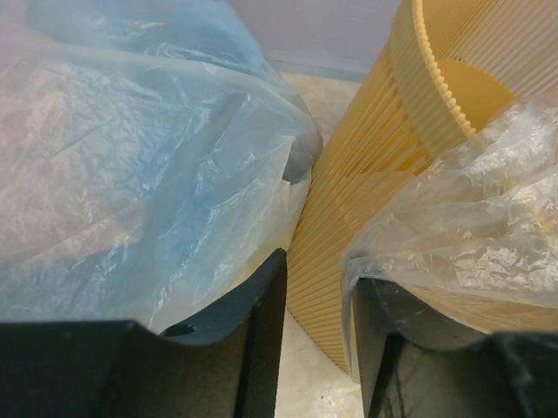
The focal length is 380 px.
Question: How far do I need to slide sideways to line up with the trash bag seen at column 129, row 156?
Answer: 3.9 inches left

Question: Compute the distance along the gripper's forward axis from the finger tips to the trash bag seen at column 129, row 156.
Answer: 2.5 inches

